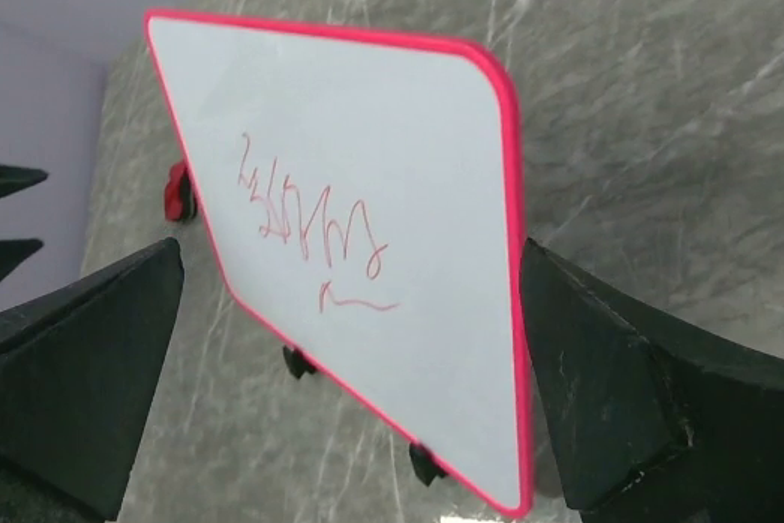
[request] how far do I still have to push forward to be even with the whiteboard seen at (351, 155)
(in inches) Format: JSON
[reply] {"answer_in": 5.0}
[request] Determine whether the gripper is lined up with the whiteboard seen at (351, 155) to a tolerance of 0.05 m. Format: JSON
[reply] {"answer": false}
